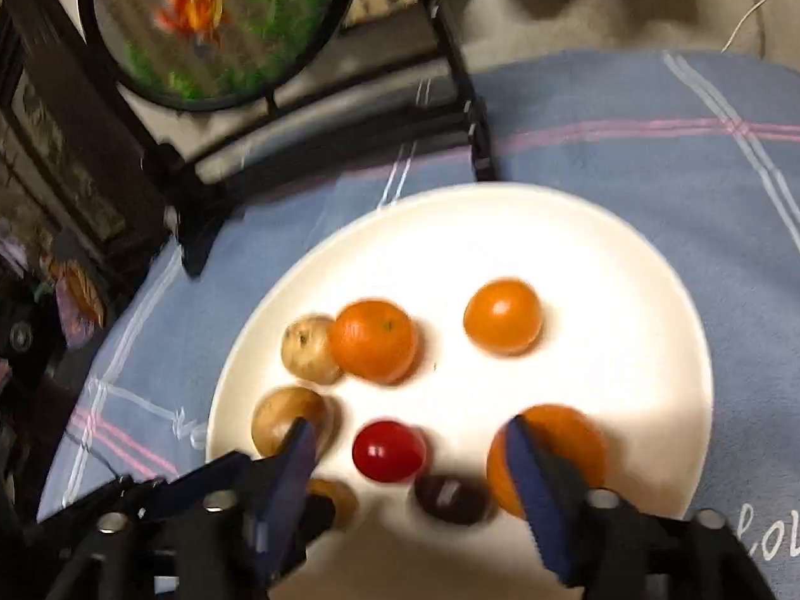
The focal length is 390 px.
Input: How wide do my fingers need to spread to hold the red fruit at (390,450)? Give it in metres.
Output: Looks like 0.032m.
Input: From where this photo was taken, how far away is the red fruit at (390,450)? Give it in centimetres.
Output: Estimated at 15.6cm.
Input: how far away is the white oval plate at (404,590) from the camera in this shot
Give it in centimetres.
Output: That's 13.8cm.
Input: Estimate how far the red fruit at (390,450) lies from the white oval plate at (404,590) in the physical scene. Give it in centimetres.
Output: Best guess: 6.4cm.
